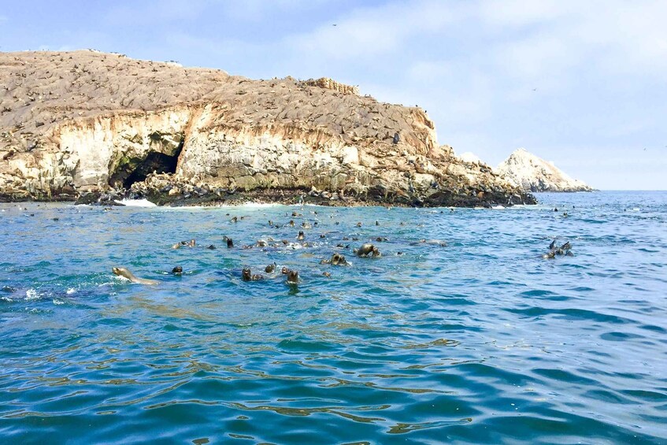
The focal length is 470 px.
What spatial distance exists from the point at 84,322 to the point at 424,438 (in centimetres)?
712

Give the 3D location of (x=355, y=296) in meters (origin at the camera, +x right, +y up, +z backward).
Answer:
(0.53, -1.78, -11.38)

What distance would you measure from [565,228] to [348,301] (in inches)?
886

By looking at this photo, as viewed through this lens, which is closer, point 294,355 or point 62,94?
point 294,355

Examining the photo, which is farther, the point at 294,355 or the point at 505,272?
the point at 505,272

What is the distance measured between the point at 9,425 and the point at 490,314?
8.15 meters

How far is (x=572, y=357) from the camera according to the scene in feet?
23.6

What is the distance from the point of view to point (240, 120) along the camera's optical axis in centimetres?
5191

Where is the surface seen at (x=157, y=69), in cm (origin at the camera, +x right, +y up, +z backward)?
(-2376, 2058, -6369)

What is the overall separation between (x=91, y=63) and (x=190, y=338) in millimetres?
68231

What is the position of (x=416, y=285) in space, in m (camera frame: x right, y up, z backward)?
(2.19, -1.67, -12.51)

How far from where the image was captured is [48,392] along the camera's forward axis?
232 inches

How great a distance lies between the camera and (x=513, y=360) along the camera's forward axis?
7.03 m

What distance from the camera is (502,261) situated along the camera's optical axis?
54.1 feet

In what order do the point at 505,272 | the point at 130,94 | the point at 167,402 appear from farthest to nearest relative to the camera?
the point at 130,94 > the point at 505,272 > the point at 167,402

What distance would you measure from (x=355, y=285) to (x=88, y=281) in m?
7.10

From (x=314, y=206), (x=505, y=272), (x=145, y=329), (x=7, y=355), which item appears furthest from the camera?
(x=314, y=206)

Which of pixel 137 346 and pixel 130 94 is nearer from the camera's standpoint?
pixel 137 346

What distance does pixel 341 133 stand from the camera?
50625 mm

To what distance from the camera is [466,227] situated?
92.0ft

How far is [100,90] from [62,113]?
6.44m

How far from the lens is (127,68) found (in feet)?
210

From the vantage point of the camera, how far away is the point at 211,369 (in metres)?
6.61
